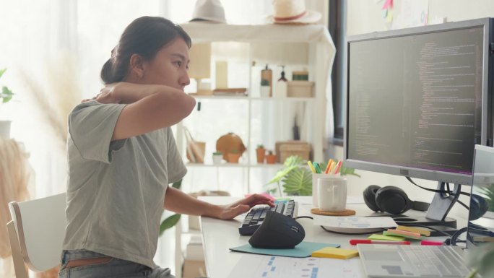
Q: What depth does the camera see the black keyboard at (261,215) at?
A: I'd estimate 220cm.
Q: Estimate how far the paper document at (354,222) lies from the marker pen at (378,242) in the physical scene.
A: Just about 15cm.
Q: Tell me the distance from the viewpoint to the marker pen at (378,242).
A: Estimated at 197cm.
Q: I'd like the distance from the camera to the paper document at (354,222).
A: About 212cm.
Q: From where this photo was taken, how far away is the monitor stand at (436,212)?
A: About 221cm from the camera.
